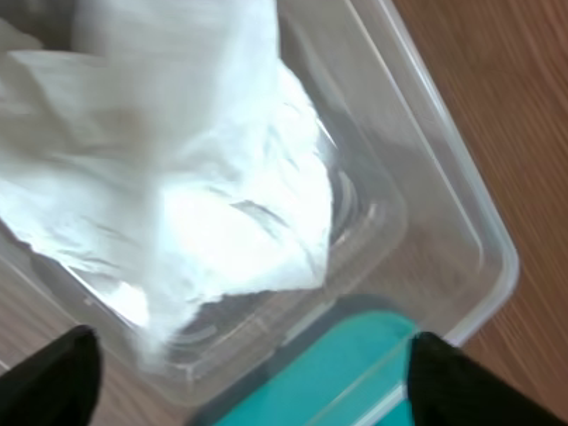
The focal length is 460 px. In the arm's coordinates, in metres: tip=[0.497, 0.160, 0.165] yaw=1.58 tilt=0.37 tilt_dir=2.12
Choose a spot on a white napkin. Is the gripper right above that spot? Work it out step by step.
White napkin: at (131, 145)
Going straight down, the gripper lands at: (168, 189)
Error right in the image ~ -0.015 m
Error up in the image ~ 0.021 m
Image right, in the arm's axes = (cos(yaw), sin(yaw)) = (cos(1.58), sin(1.58)) = (-0.009, 1.000)
Image up, in the arm's axes = (-sin(yaw), cos(yaw)) = (-1.000, -0.009)
Move = error right * image right + error up * image up = -0.015 * (-0.009, 1.000) + 0.021 * (-1.000, -0.009) = (-0.021, -0.015) m
Goal = tip + move = (0.497, 0.160) + (-0.021, -0.015) = (0.476, 0.145) m
Distance to move = sqrt((-0.021)**2 + (-0.015)**2) = 0.026 m
Lined up (within 0.02 m)? 0.026 >= 0.02, so no
